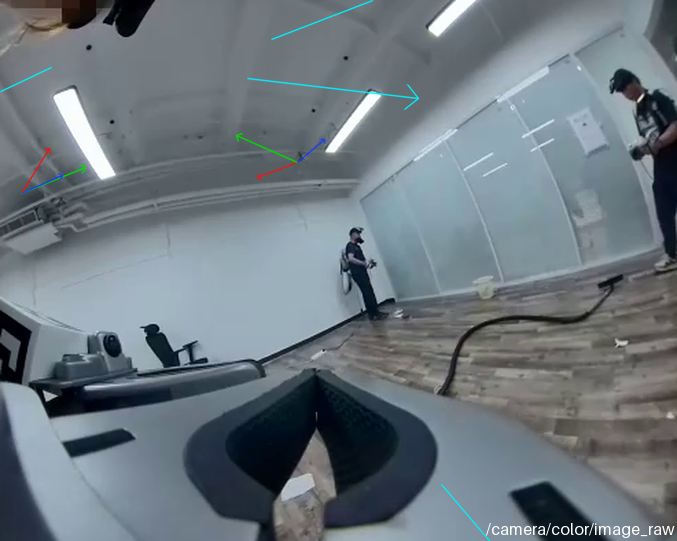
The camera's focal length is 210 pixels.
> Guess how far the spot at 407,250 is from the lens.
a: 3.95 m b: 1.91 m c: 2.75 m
a: 3.95 m
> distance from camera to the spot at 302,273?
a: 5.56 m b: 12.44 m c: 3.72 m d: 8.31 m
c: 3.72 m
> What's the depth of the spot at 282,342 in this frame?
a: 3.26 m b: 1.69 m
a: 3.26 m
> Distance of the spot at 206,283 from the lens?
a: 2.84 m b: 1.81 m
a: 2.84 m
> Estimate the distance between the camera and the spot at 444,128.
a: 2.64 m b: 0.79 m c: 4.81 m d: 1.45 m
a: 2.64 m
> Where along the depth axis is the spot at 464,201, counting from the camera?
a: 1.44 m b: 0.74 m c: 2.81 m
c: 2.81 m
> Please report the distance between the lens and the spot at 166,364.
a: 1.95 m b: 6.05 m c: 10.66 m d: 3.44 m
a: 1.95 m
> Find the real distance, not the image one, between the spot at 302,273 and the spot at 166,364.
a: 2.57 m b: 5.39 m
a: 2.57 m
